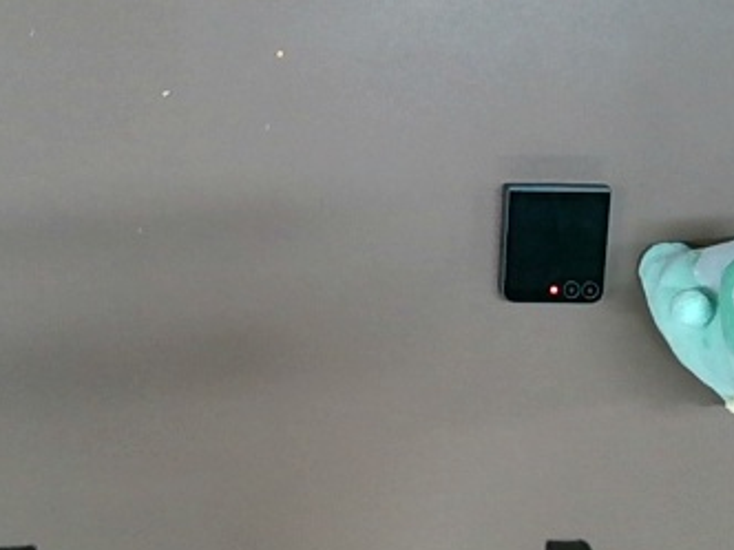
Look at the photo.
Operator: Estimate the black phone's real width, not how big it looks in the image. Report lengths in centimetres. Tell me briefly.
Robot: 7.2 centimeters
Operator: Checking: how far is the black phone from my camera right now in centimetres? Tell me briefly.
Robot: 59.4 centimeters, roughly.
